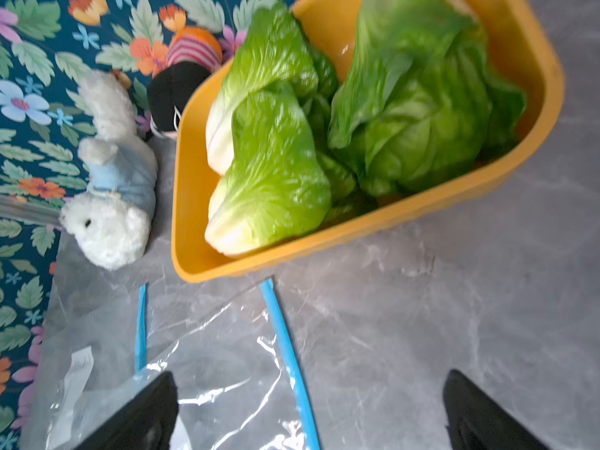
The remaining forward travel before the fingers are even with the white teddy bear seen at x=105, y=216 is 0.309 metres.
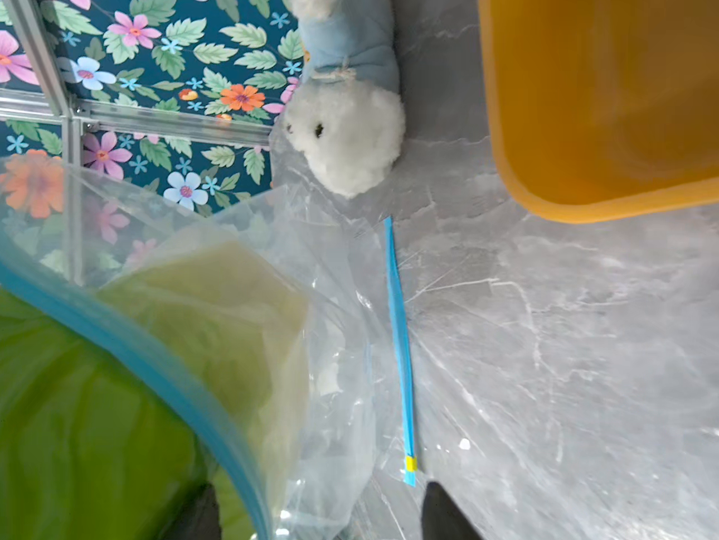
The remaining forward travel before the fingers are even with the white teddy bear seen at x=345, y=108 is 0.317 metres.
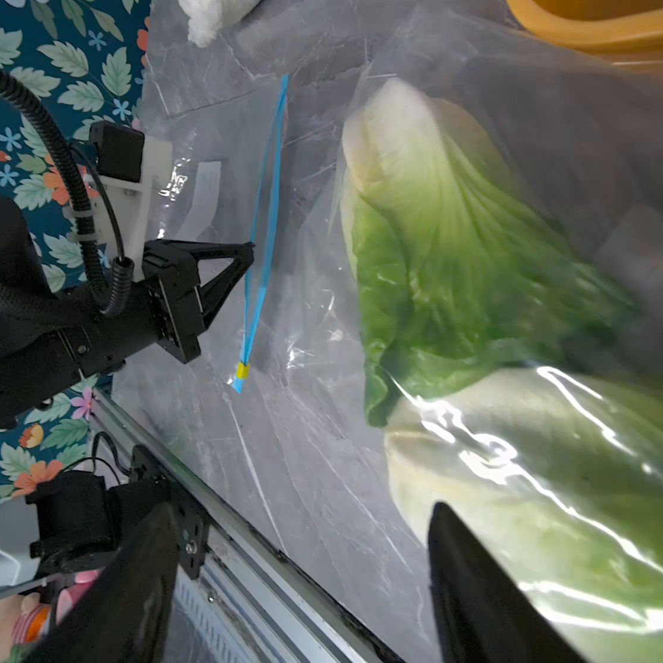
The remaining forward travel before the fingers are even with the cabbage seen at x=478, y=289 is 0.076 metres.
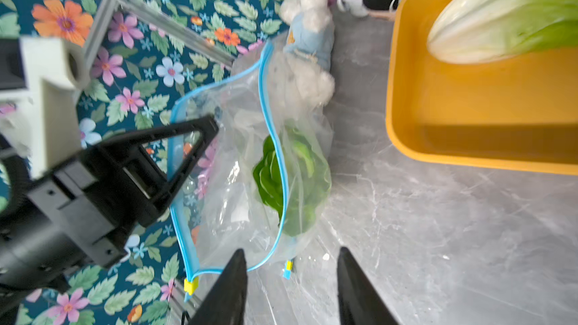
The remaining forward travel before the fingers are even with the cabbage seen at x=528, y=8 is 0.178 metres.
